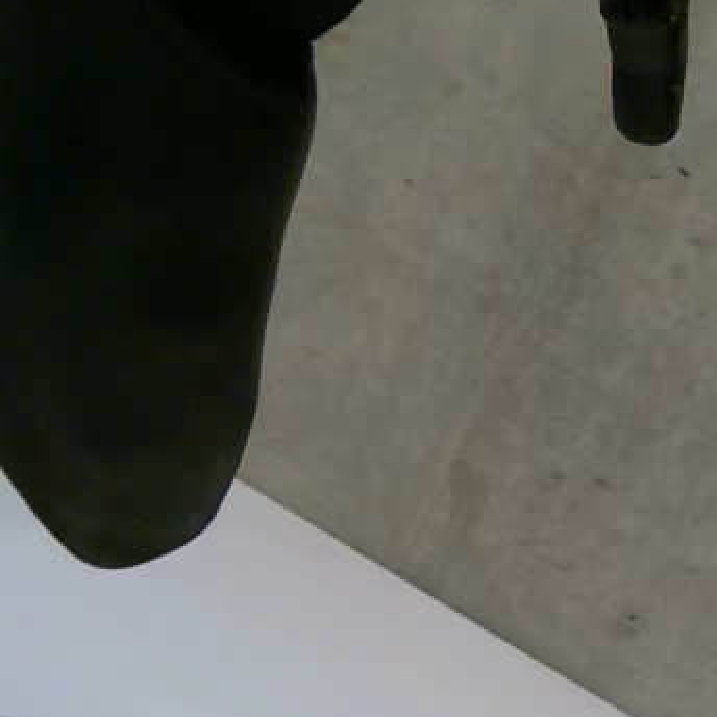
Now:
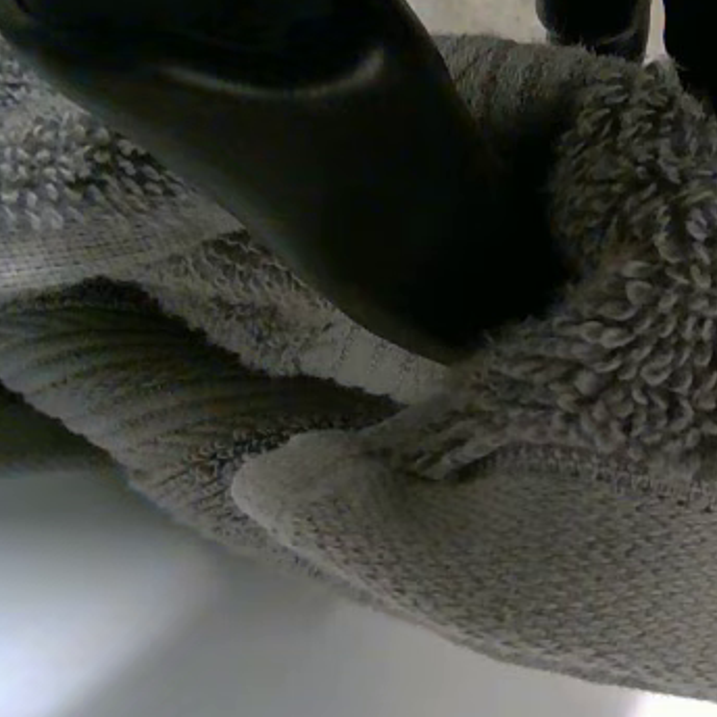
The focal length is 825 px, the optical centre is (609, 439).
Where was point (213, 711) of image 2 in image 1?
out of view
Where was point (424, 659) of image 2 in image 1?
out of view
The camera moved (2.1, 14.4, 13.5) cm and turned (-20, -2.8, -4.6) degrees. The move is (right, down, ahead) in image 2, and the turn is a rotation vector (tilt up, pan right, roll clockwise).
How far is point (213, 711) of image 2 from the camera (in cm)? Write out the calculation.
Match in image 1: out of view, so can't triangulate
Depth: about 17.6 cm
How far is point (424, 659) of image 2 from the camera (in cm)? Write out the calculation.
Match in image 1: out of view, so can't triangulate
Depth: about 21.6 cm
